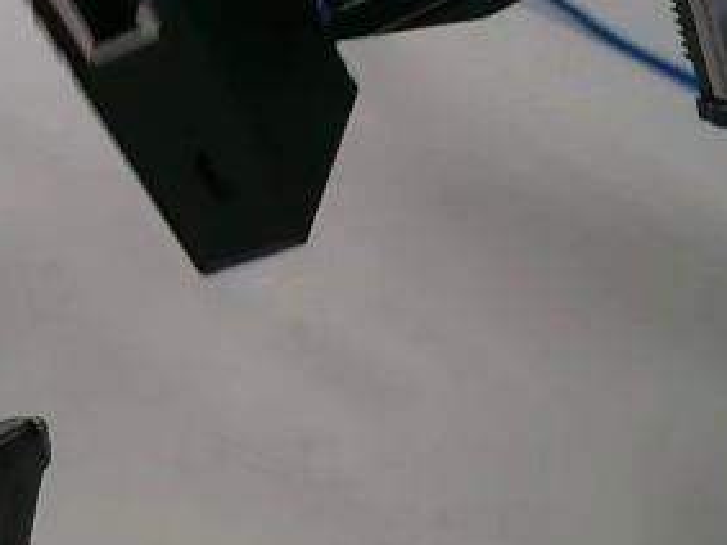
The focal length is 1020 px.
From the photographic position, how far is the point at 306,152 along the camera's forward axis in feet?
0.516

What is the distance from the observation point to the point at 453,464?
242 millimetres

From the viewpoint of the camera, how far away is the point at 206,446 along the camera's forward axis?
216 millimetres

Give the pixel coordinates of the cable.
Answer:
(630, 47)

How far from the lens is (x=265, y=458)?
8.69 inches

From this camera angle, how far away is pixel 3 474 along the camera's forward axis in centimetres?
8.5

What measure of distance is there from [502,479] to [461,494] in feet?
0.044

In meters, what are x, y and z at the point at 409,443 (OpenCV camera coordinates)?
(0.011, 0.041, 0.241)

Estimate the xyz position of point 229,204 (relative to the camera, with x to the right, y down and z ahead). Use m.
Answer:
(-0.019, -0.010, 0.148)

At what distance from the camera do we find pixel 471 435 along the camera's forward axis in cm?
25.1

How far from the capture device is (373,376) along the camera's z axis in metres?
0.252

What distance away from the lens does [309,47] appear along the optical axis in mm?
161
